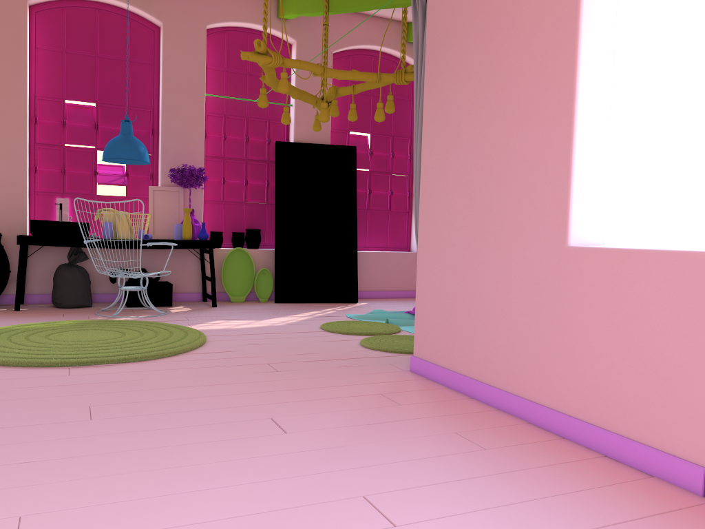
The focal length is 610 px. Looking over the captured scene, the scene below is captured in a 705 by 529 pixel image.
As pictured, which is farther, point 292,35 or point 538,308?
point 292,35

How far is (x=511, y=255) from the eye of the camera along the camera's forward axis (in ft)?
10.9

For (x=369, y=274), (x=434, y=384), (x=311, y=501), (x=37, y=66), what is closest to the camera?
(x=311, y=501)

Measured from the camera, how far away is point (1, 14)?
274 inches

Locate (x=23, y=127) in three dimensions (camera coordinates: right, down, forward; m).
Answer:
(-3.83, -1.68, 7.12)

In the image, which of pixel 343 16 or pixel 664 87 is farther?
pixel 343 16

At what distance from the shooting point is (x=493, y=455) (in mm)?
2678

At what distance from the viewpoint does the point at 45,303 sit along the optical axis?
24.0 feet

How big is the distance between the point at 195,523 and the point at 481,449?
134cm

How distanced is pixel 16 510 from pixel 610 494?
2.10 meters

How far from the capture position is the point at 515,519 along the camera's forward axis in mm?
2072

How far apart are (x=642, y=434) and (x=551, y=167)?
132 centimetres

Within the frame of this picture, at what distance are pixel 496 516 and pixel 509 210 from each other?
176 cm

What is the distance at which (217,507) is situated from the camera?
2085 millimetres

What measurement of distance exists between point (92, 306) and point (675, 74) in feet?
21.0

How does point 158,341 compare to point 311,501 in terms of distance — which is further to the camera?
point 158,341

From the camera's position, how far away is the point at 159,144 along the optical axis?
25.9 feet

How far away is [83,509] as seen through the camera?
2.04 meters

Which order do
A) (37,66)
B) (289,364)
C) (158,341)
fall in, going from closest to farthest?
1. (289,364)
2. (158,341)
3. (37,66)

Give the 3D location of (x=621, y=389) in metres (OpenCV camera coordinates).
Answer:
(1.17, 0.51, 2.66)

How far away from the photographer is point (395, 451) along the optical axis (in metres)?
2.69

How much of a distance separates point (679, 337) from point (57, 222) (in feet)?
20.7

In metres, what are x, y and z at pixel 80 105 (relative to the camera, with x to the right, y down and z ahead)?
(-3.40, -2.07, 7.62)
